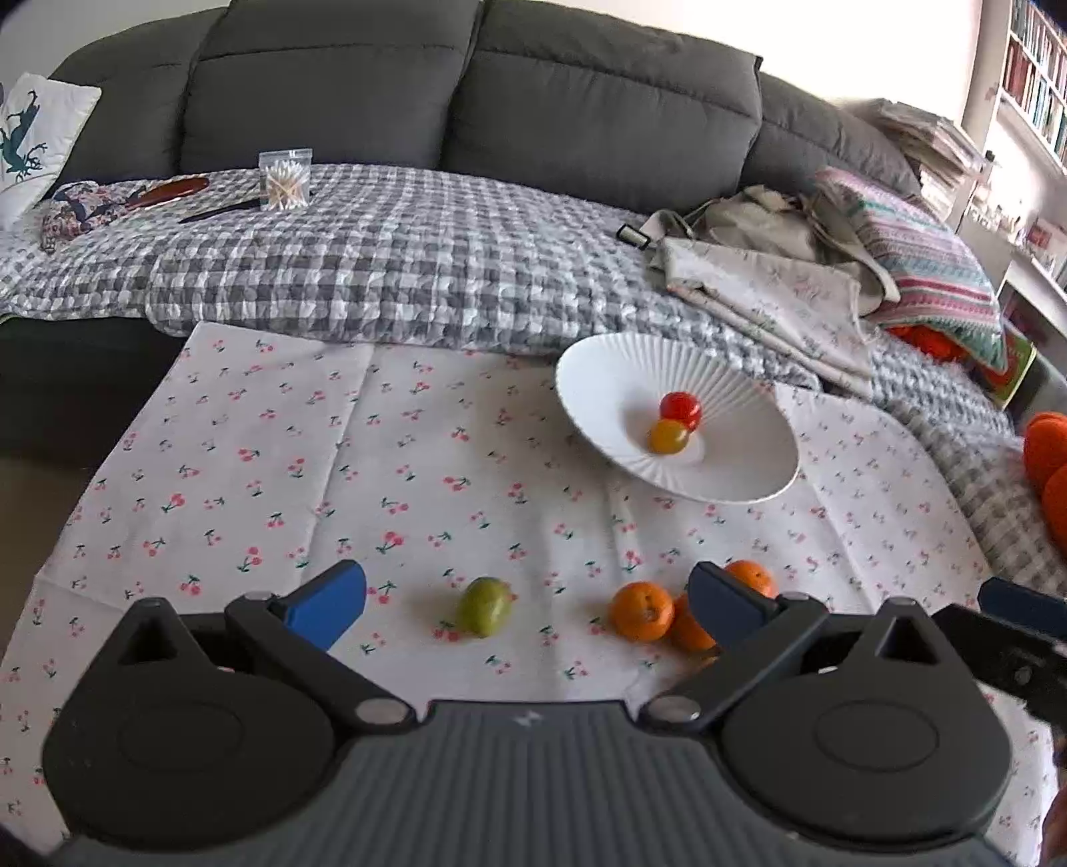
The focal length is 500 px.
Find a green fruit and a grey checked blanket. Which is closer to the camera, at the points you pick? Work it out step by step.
Green fruit: at (483, 612), depth ~ 24.5 cm
Grey checked blanket: at (420, 257), depth ~ 45.0 cm
Comparison: 24.5 < 45.0
Closer to the camera: green fruit
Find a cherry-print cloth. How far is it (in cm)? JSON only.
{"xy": [275, 459], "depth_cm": 31.7}
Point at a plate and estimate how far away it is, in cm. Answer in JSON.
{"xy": [742, 455], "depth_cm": 38.5}
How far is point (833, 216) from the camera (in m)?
0.676
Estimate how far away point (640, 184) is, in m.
0.800
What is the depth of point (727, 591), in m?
0.109
